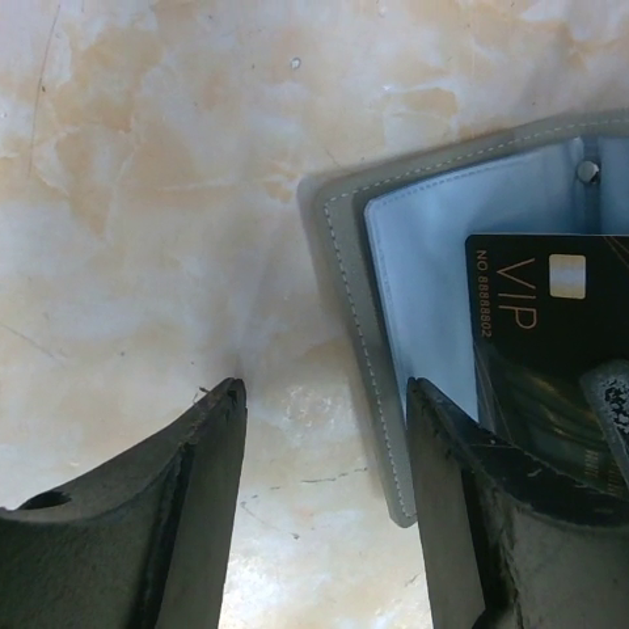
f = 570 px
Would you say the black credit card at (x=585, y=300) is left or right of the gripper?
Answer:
Right, as far as I can tell.
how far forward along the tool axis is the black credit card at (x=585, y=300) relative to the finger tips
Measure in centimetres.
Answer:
Approximately 1.0 centimeters.
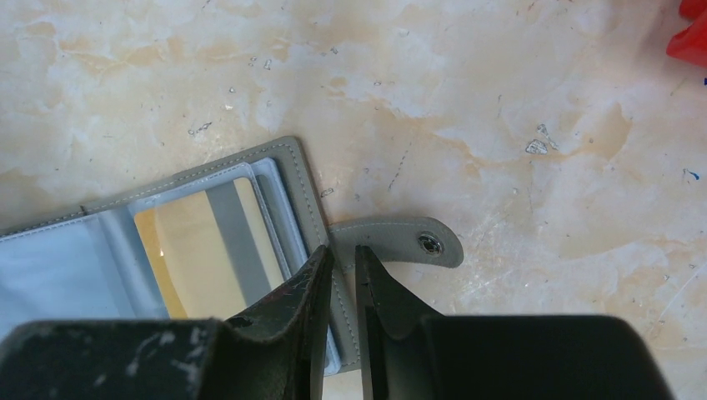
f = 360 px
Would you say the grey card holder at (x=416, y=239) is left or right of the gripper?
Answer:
Right, as far as I can tell.
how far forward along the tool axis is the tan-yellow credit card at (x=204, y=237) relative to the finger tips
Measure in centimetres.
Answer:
Approximately 0.6 centimeters.
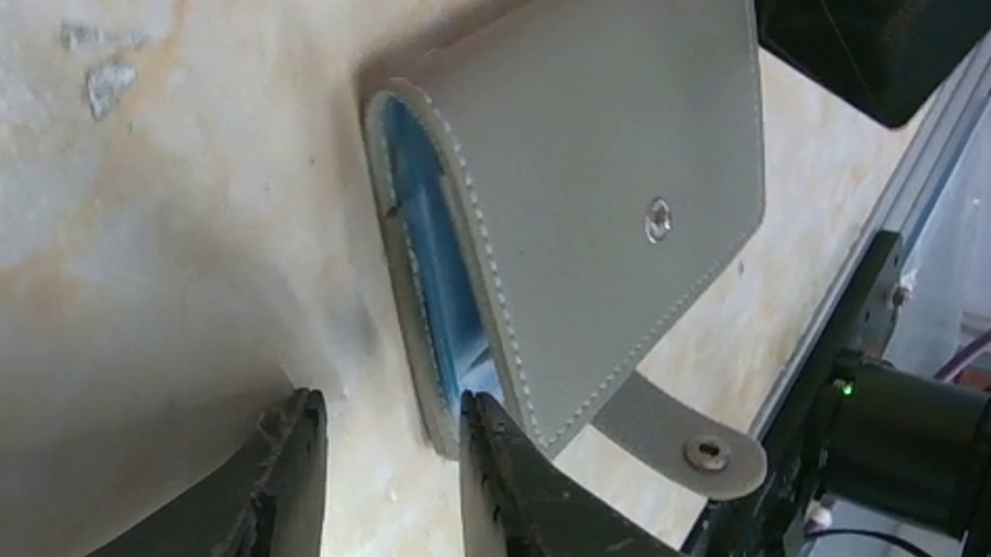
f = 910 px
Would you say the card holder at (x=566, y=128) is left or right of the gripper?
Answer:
Right, as far as I can tell.
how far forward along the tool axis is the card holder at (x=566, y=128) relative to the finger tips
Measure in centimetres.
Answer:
Approximately 3.9 centimeters.
